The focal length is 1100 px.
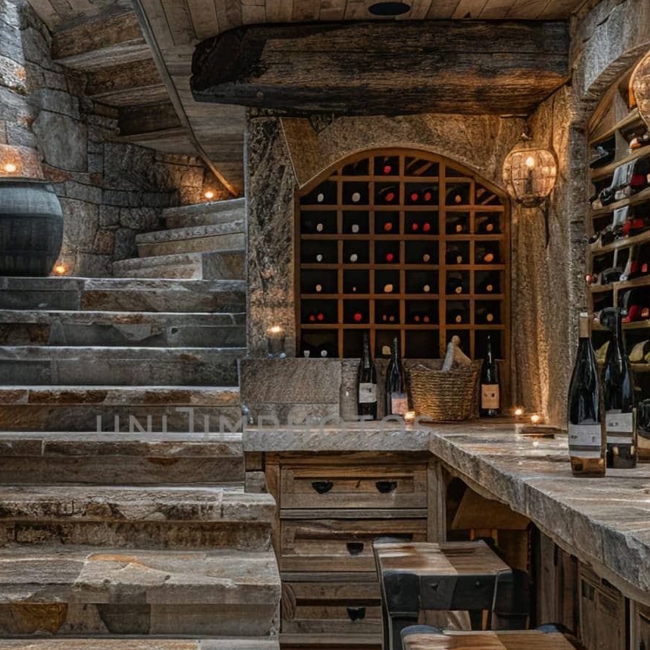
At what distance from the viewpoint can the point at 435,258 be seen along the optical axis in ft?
17.6

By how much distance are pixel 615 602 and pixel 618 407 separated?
586mm

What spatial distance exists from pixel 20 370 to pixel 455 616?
2.30m

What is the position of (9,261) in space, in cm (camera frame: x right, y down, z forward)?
(-161, -33, 557)

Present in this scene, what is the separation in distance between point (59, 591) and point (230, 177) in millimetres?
5706

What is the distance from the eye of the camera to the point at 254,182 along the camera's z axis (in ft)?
17.1

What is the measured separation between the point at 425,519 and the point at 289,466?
1.99 ft

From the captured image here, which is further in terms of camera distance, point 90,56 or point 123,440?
point 90,56

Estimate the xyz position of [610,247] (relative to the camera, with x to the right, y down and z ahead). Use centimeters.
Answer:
(105, -28, 414)

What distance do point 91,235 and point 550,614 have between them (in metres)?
5.48

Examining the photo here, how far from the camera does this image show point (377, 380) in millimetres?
5239

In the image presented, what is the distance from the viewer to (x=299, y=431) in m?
4.42

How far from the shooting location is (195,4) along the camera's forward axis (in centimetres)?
440

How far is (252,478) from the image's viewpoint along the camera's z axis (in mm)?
4432

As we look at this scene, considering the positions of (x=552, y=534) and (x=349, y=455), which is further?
(x=349, y=455)

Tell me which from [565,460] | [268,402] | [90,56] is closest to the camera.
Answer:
[565,460]

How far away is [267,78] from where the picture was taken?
462 cm

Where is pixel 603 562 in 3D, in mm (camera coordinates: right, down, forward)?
(467, 400, 1843)

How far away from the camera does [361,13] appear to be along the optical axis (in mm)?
4529

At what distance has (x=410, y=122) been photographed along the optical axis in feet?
17.3

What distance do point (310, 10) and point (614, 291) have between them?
63.8 inches

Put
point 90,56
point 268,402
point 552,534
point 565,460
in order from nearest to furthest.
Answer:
point 552,534, point 565,460, point 268,402, point 90,56

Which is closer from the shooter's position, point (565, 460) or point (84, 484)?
point (565, 460)
